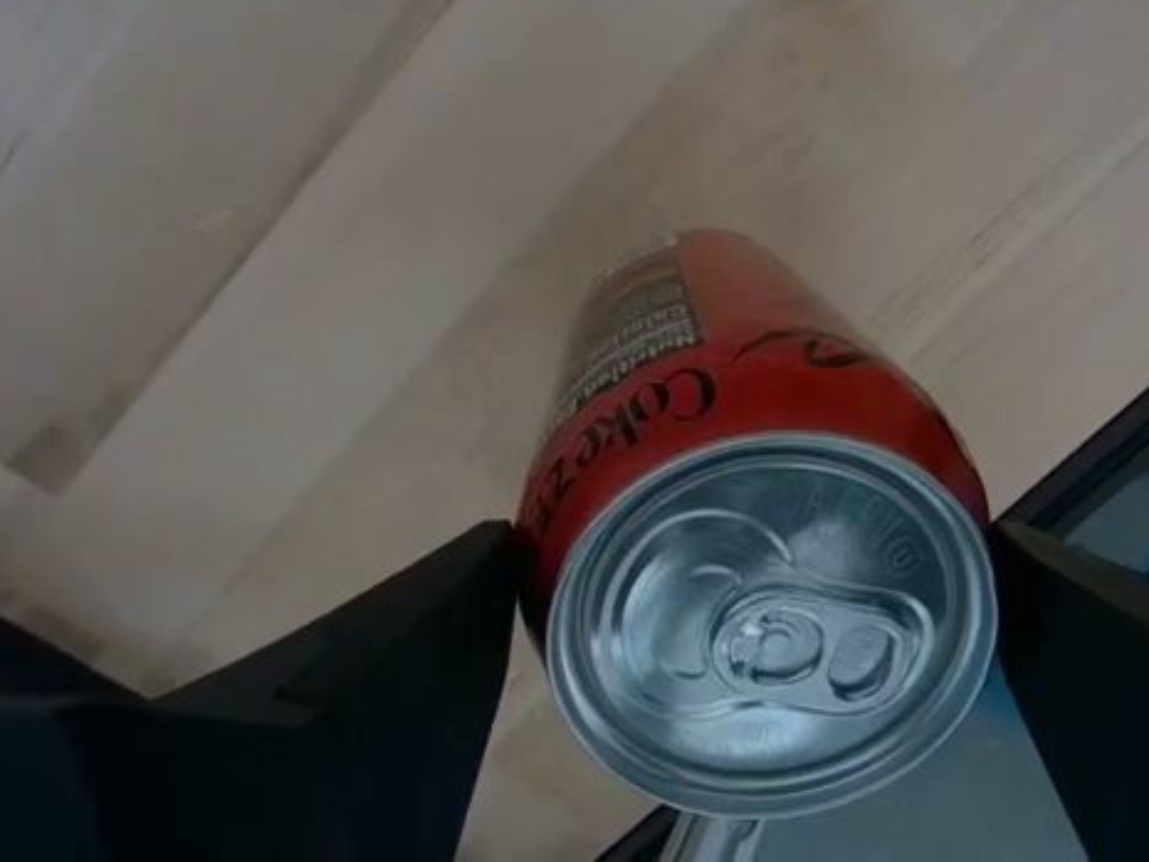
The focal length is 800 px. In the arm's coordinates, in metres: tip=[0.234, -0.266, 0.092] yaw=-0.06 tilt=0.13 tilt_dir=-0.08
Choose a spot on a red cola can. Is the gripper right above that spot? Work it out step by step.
Red cola can: at (752, 579)
Spot straight below the gripper: (769, 565)
Offset right in the image ≈ -0.005 m
Offset up in the image ≈ 0.007 m
Image right, in the arm's axes = (cos(yaw), sin(yaw)) = (cos(-0.06), sin(-0.06)) = (0.998, -0.060)
Image up, in the arm's axes = (-sin(yaw), cos(yaw)) = (0.060, 0.998)
Move = offset right * image right + offset up * image up = -0.005 * (0.998, -0.060) + 0.007 * (0.060, 0.998) = (-0.005, 0.007) m
Target = tip + move = (0.234, -0.266) + (-0.005, 0.007) = (0.229, -0.259) m
Distance to move = sqrt((-0.005)^2 + 0.007^2) = 0.009 m
Lined up (within 0.02 m)? 0.009 < 0.02, so yes
